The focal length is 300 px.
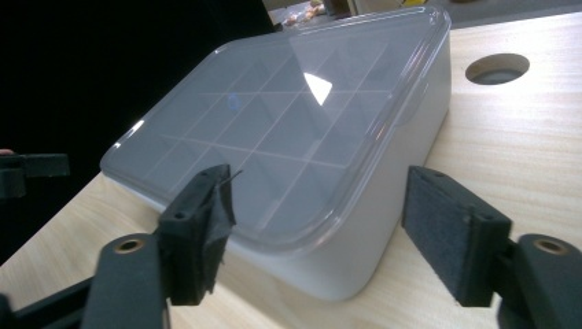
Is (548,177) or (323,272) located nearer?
(323,272)

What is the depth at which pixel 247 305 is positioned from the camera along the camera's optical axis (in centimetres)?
23.0

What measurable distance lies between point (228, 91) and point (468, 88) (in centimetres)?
24.1

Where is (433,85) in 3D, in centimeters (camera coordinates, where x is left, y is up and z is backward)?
(-10.3, 5.7, -21.5)

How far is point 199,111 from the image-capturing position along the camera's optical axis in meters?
0.323

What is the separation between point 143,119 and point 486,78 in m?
0.390

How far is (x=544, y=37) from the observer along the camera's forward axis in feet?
0.916

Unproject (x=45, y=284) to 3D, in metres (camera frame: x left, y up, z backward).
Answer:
(0.300, -0.148, -0.364)

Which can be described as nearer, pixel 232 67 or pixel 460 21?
pixel 232 67

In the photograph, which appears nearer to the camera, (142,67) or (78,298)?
(78,298)

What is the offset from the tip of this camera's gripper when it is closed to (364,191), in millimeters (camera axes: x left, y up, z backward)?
(-30, -8, -44)

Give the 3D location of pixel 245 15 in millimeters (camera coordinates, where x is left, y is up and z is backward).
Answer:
(168, 550, -1100)

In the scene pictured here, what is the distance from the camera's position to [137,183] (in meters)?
0.268

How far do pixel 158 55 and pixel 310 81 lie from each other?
0.838 metres

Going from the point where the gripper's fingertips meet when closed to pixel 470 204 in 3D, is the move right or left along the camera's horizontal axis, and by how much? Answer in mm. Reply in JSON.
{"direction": "right", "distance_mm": 35}

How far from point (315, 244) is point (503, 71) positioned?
276 mm

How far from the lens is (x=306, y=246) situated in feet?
0.484

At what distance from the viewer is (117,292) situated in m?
0.053

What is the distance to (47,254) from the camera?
412 mm

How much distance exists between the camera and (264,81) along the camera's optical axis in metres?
0.305

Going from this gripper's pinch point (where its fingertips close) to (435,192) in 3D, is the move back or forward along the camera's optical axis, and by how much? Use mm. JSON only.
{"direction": "back", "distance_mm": 31}

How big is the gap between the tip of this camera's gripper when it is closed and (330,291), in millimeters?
105

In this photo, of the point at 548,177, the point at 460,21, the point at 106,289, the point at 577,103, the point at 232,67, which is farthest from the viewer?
the point at 460,21

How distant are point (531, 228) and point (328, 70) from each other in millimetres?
186

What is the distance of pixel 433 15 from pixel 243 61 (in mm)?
214

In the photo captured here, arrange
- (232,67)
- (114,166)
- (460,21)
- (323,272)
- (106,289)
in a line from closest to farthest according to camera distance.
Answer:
(106,289) < (323,272) < (114,166) < (232,67) < (460,21)

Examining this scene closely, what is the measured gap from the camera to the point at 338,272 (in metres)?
0.171
